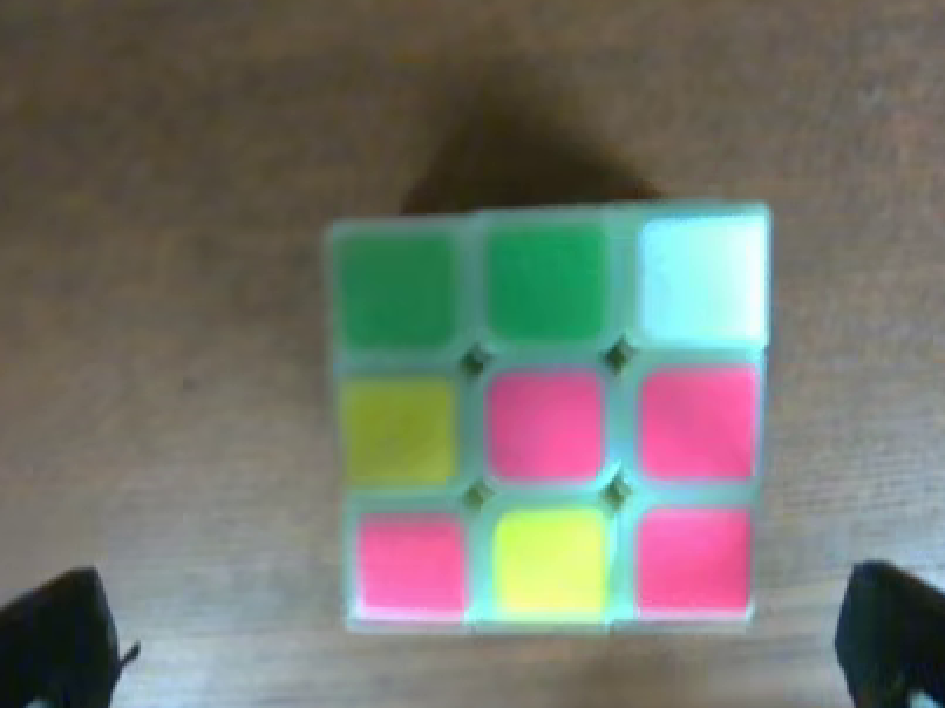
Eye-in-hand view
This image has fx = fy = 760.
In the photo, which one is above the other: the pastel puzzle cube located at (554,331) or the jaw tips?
The pastel puzzle cube located at (554,331)
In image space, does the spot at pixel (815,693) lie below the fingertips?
Yes
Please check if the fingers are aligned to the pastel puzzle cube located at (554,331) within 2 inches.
Yes
